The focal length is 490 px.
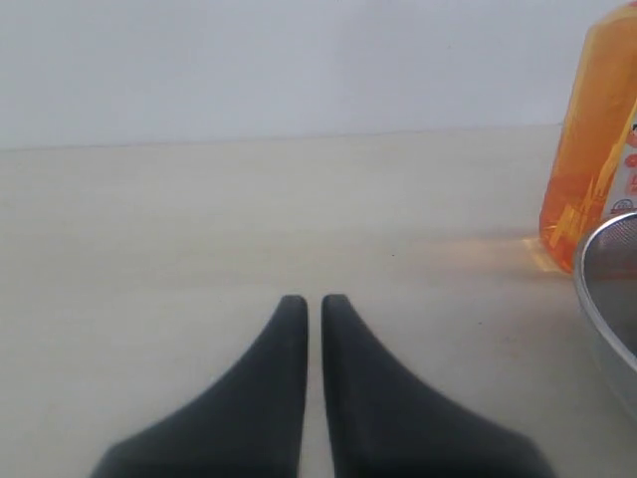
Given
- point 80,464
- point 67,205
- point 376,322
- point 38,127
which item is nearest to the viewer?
point 80,464

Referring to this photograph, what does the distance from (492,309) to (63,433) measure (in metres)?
0.300

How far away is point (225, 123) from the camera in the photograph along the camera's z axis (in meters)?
0.631

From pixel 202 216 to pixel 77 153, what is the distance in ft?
0.751

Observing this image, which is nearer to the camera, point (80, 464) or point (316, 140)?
point (80, 464)

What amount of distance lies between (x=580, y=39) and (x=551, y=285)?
0.353 metres

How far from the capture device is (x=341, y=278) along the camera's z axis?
406 millimetres

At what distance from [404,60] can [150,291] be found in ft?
1.310

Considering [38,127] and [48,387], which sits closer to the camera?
[48,387]

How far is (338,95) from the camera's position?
61.6cm

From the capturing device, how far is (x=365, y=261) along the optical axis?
0.425 m

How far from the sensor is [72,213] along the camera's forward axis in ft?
1.603

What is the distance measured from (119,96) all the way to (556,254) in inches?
20.15

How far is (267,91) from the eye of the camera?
60.8cm

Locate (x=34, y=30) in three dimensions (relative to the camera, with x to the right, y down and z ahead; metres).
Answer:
(-0.316, -0.208, 0.553)

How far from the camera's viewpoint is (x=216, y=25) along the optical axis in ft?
1.839

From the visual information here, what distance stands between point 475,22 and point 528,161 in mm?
174

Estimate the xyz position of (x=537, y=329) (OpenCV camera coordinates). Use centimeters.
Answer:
(16.1, 8.2, 35.9)

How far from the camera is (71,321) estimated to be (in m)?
0.365

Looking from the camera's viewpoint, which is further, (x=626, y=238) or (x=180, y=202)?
(x=180, y=202)

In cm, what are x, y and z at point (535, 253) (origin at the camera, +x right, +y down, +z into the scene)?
(19.3, 3.2, 43.5)

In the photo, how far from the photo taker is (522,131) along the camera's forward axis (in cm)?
66.4

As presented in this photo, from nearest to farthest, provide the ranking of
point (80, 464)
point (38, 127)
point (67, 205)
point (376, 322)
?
point (80, 464)
point (376, 322)
point (67, 205)
point (38, 127)
